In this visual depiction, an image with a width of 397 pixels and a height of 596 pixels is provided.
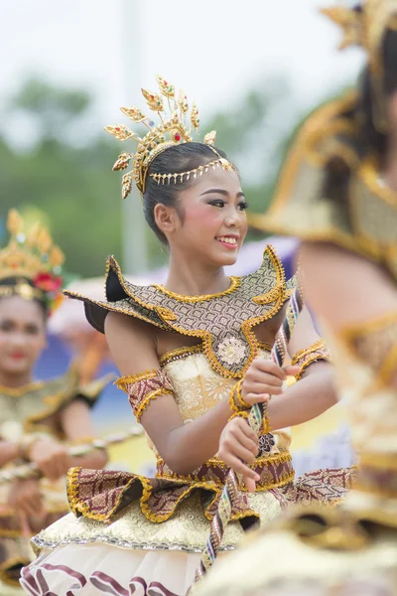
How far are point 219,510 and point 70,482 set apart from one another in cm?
129

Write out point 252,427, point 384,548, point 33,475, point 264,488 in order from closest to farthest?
point 384,548 → point 252,427 → point 264,488 → point 33,475

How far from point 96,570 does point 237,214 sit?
139cm

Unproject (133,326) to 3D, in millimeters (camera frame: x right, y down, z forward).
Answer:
(-201, 87, 6527)

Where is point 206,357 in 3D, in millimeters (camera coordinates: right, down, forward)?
(25, 178, 6391)

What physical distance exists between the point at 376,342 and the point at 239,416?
1.70m

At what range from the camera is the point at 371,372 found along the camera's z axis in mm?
3543

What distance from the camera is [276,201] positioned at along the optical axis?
3820 mm

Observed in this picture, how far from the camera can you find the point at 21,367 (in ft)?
38.3

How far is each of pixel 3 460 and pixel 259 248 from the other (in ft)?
13.9

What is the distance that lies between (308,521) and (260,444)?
274 centimetres

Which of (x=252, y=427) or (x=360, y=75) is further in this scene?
(x=252, y=427)

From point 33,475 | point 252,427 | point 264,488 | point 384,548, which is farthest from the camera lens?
point 33,475

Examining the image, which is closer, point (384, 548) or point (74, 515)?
point (384, 548)

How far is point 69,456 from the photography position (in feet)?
33.1

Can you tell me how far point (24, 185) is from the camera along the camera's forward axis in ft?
161

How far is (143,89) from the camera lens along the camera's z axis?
7316mm

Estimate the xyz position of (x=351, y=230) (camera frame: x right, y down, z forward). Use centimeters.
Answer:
(26, -12, 364)

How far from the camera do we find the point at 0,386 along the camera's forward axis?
11648mm

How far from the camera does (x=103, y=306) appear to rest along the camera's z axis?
21.2 feet

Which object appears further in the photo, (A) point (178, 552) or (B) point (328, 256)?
(A) point (178, 552)

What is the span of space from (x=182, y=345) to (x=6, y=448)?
4313 mm

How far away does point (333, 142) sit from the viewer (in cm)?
374
